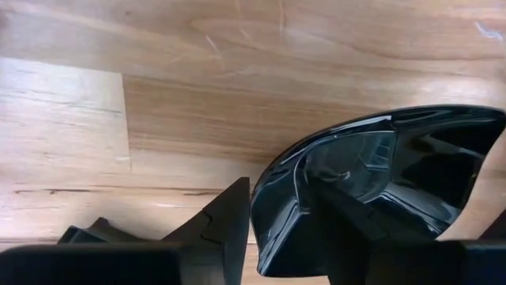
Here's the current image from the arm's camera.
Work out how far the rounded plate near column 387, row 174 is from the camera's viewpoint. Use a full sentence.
The depth of the rounded plate near column 387, row 174 is 4.3 inches.
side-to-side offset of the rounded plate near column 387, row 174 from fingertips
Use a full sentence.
The left-right offset of the rounded plate near column 387, row 174 with respect to the end effector is 1.8 inches right.
